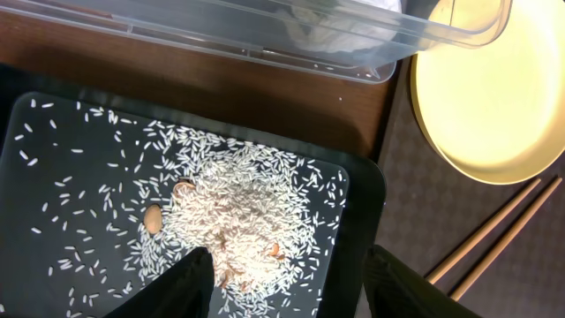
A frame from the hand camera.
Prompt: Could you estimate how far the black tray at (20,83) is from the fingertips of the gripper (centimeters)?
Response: Looks like 20.0 cm.

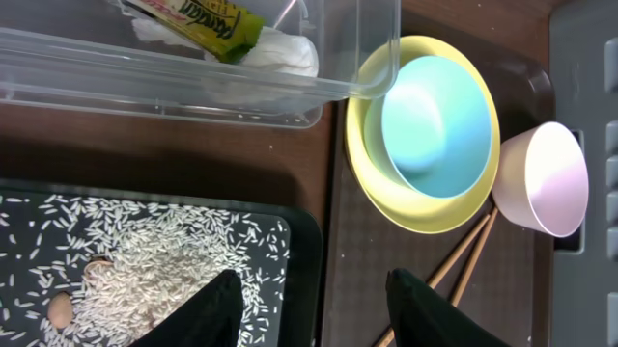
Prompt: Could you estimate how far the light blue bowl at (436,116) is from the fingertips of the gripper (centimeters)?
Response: Looks like 27.0 cm.

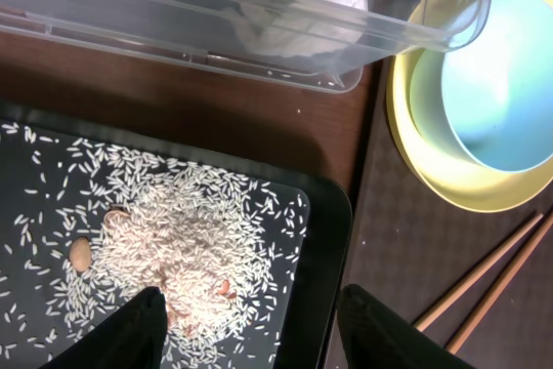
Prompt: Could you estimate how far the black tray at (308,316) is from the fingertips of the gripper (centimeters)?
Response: Looks like 15.8 cm.

